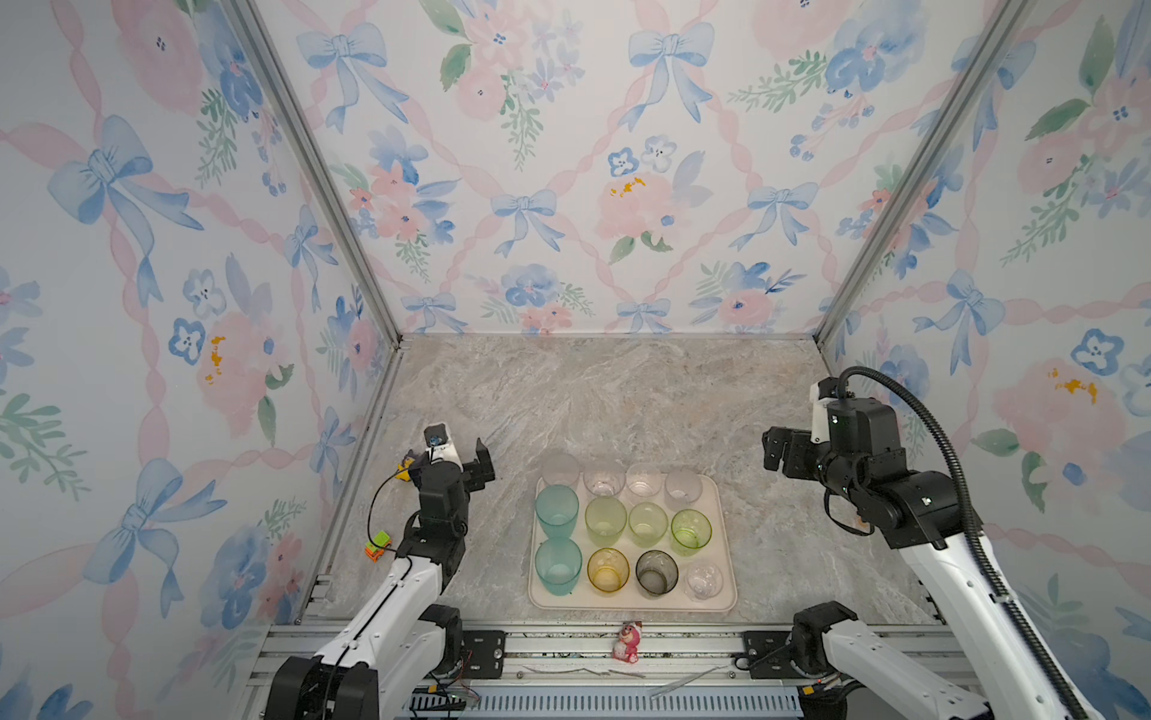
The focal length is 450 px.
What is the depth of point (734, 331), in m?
1.293
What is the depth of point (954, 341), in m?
0.841
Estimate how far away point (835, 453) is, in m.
0.542
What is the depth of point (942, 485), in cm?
46.2
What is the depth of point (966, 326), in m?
0.814
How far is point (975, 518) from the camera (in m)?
0.447
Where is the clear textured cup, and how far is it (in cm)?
(563, 471), 94.7 cm
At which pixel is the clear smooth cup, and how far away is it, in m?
(607, 477), 0.909 m
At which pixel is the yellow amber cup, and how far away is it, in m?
(609, 569), 0.840 m
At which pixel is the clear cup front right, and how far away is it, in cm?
(714, 451), 102.1 cm
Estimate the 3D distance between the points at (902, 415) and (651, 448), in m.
0.544
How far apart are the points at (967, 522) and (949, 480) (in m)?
0.052
